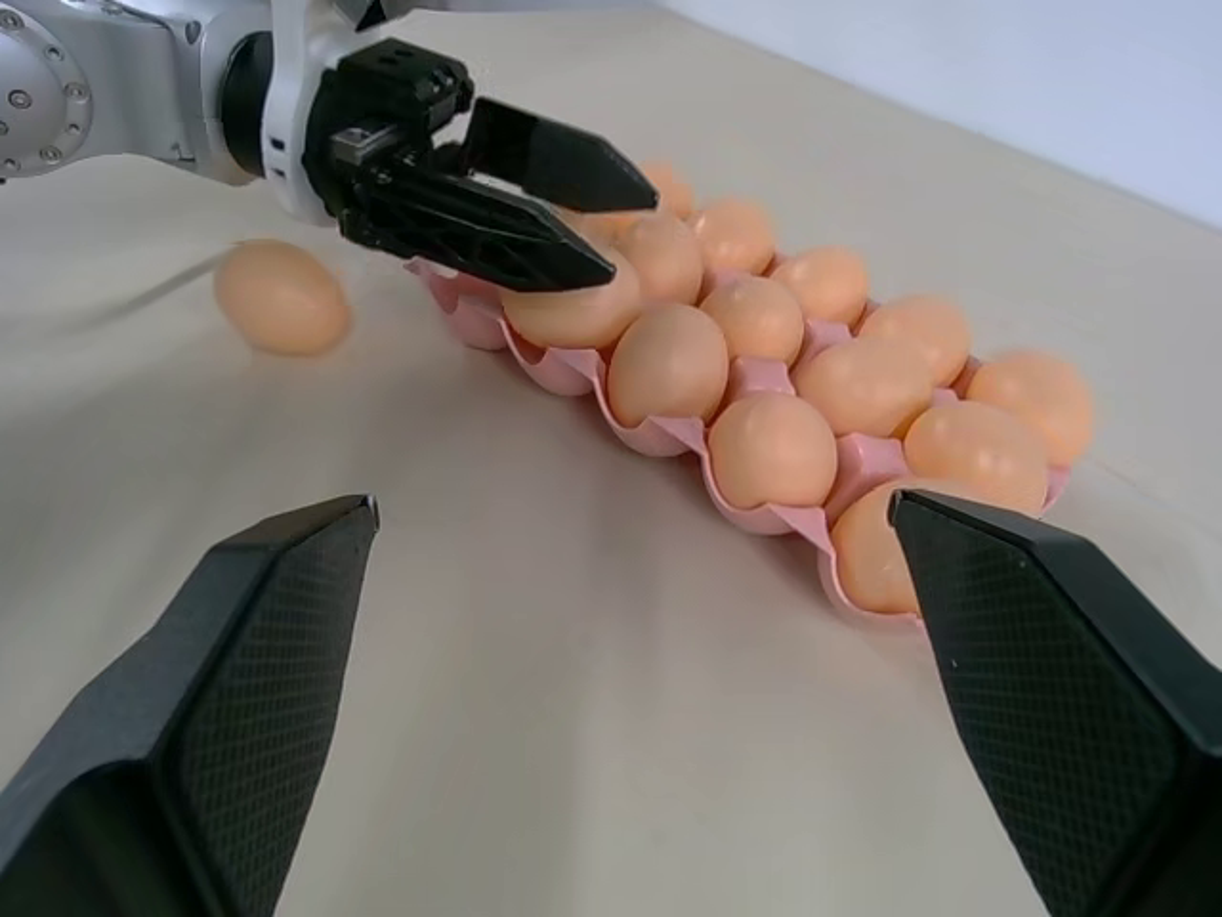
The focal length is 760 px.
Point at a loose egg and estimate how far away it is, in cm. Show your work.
Position in the image: (281, 297)
Opposite edges: (242, 338), (318, 262)
Size in pixels = sqrt((318 - 242)^2 + (338 - 262)^2) = 107 px
Physical size: about 4.1 cm
Depth = focal length * physical size / size in pixels = 760 * 4.1 / 107 = 29.1 cm
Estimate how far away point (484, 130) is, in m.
0.265
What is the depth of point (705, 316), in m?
0.262
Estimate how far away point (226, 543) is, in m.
0.079
